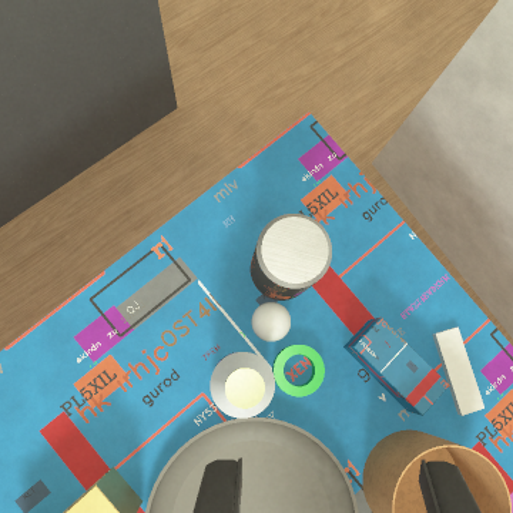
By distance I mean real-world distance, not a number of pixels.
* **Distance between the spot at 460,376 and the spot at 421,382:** 7.0 cm
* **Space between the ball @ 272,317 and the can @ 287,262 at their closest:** 0.4 cm
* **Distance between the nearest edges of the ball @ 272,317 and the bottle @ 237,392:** 1.8 cm
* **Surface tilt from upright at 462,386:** 89°
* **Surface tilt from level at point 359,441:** 0°
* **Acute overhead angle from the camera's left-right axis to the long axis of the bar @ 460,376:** 74°
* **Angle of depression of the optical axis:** 80°
